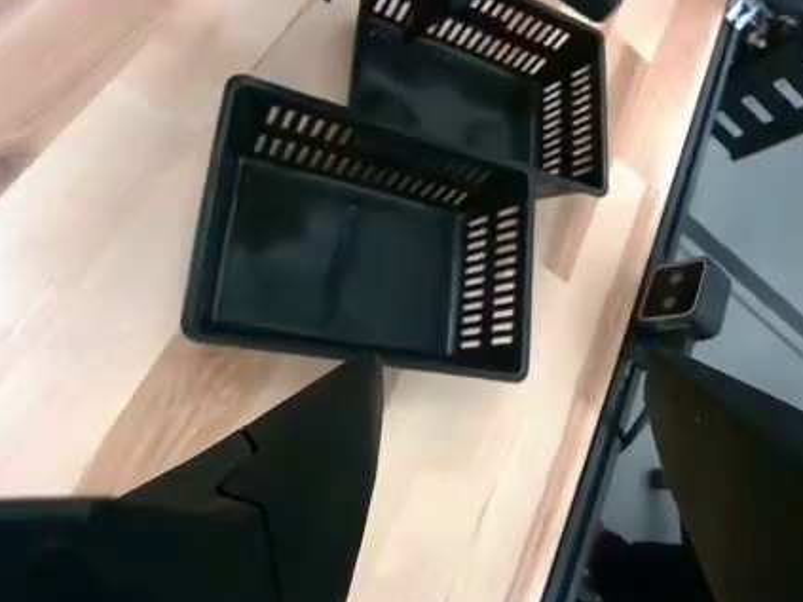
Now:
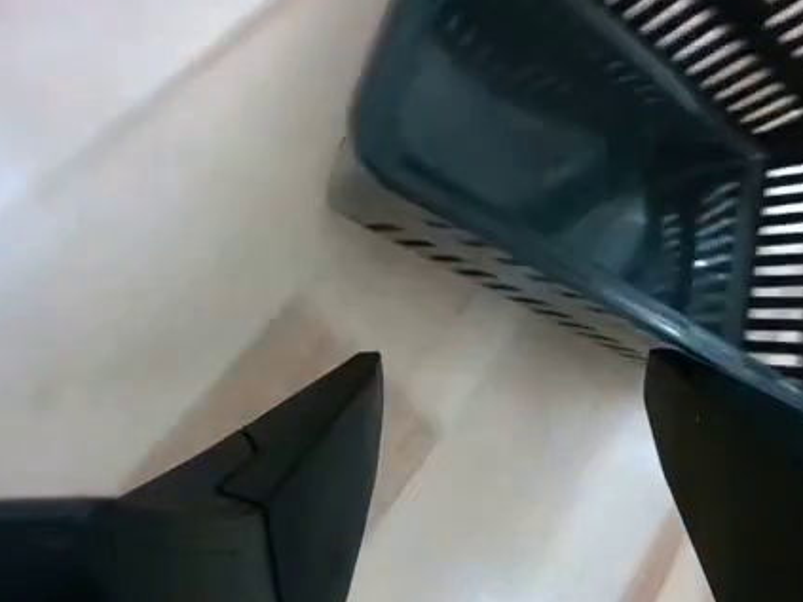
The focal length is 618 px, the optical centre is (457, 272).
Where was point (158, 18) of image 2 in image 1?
[267, 29]
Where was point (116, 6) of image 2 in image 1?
[254, 27]
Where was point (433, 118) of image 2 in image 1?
[369, 52]
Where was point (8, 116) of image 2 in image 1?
[232, 65]
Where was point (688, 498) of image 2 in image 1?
on the gripper
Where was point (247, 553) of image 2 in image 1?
on the gripper
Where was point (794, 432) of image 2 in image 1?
on the gripper
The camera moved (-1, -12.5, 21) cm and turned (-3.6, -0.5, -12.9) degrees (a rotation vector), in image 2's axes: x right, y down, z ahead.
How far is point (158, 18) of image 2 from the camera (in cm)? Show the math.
Match in image 1: (267, 29)
Lens distortion: small
Corrected for the turn = (267, 29) rotated by (3.6, 0.5, 12.9) degrees = (332, -53)
Parallax in x = 332 - 158 = 174 px
Pixels from centre = 332 - 457 = -125 px
Depth = (focal length * move right - pixels from centre * move ahead) / parallax = (618 * (-1) - (-125) * 21) / 174 = (-618 - (-2625)) / 174 = 2007 / 174 = 11.5 cm
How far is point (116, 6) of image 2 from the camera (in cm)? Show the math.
Match in image 1: (254, 27)
Lens distortion: small
Corrected for the turn = (254, 27) rotated by (3.6, 0.5, 12.9) degrees = (320, -58)
Parallax in x = 320 - 116 = 204 px
Pixels from centre = 320 - 457 = -137 px
Depth = (focal length * move right - pixels from centre * move ahead) / parallax = (618 * (-1) - (-137) * 21) / 204 = (-618 - (-2877)) / 204 = 2259 / 204 = 11.1 cm
